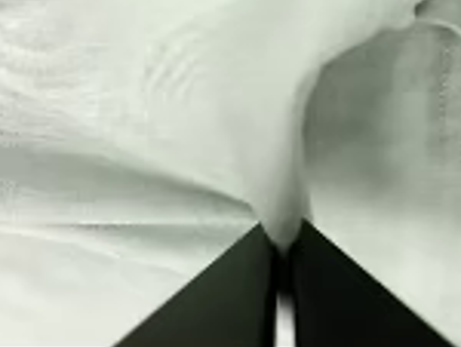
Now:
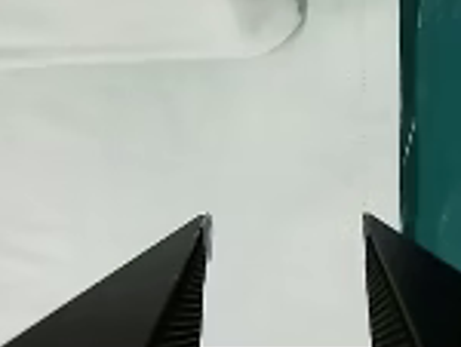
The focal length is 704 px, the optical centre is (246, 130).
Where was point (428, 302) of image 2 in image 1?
on the gripper
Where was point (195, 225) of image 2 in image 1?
on the gripper
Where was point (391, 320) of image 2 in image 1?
on the gripper
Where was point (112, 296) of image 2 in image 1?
on the gripper
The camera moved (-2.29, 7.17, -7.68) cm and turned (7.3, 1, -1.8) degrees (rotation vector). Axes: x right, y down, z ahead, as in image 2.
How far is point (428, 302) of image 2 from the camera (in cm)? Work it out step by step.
Match in image 1: it moves with the camera, so can't triangulate
Estimated depth: about 13.1 cm
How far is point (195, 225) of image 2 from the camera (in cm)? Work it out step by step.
Match in image 1: it moves with the camera, so can't triangulate
Estimated depth: about 16.0 cm
